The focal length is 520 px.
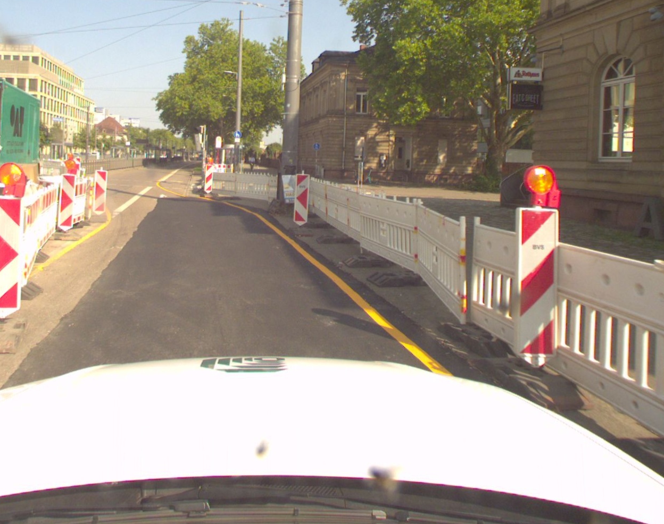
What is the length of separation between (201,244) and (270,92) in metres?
52.0

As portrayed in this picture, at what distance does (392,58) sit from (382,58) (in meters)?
2.28

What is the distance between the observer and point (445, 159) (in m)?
45.0

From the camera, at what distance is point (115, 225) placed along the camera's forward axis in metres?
12.2

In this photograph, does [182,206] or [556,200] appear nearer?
[182,206]

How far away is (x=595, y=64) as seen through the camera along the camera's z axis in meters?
14.8

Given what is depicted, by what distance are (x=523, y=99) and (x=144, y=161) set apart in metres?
52.5

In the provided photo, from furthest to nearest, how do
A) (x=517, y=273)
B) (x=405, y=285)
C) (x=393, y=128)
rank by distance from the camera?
(x=393, y=128) > (x=405, y=285) > (x=517, y=273)

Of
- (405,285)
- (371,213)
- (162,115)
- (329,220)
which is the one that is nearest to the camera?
(405,285)

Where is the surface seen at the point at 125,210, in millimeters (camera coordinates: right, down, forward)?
(-6081, -1406, 14431)

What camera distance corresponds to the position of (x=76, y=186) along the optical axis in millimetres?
9642

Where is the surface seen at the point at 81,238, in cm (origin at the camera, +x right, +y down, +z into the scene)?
(-496, -38, 962)

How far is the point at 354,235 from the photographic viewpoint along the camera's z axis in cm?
1013

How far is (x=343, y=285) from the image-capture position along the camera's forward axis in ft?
21.6

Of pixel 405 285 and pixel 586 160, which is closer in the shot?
pixel 405 285

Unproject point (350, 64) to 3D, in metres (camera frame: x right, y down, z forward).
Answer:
(1.54, -16.29, 42.20)

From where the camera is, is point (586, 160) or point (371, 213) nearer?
point (371, 213)

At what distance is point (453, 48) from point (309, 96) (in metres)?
22.1

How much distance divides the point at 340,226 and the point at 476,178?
3036cm

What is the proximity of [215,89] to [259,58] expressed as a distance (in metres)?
8.24

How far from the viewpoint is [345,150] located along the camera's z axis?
43515mm

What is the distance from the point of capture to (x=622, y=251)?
10988mm

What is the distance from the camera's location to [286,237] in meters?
10.1
